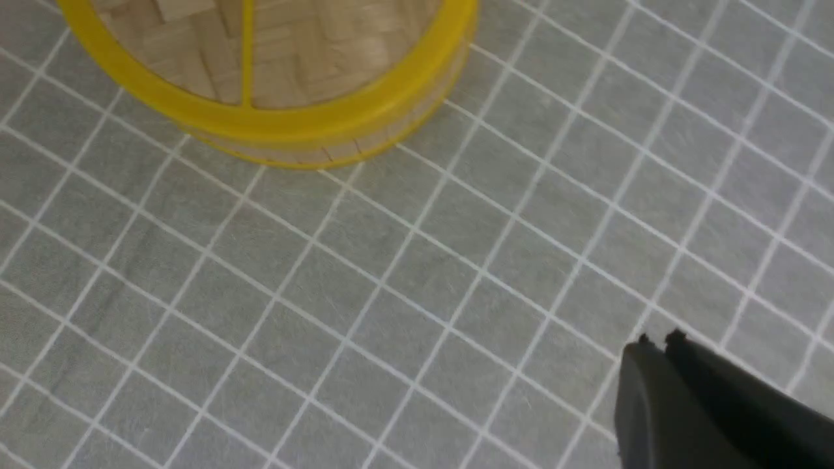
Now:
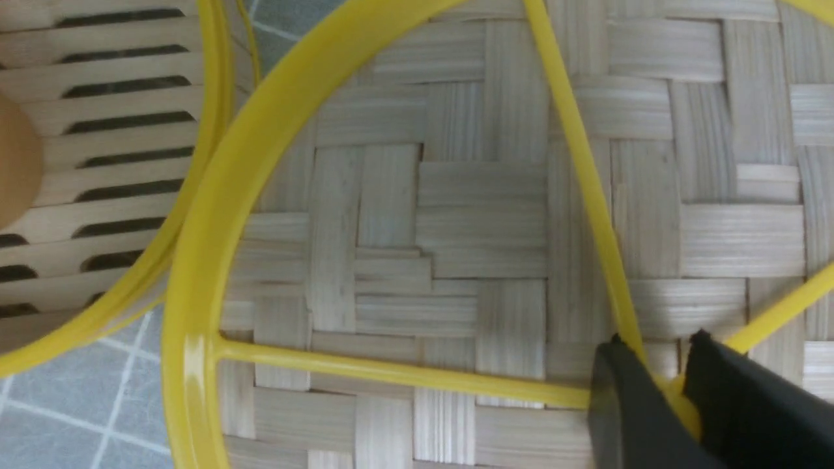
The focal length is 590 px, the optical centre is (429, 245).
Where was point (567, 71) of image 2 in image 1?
out of view
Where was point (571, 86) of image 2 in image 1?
out of view
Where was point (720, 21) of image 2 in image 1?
out of view
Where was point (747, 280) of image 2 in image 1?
out of view
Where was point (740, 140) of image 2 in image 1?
out of view
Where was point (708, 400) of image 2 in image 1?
on the gripper
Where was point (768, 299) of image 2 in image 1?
out of view
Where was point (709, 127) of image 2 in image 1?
out of view
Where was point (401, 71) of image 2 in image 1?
out of view
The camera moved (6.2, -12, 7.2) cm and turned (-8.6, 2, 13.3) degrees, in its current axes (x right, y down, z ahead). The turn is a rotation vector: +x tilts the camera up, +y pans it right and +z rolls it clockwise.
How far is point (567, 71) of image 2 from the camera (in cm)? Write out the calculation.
Match in image 1: out of view, so can't triangulate
Estimated depth ≈ 13.8 cm
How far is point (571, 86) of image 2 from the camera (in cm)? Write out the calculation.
Match in image 1: out of view, so can't triangulate
Estimated depth ≈ 13.7 cm
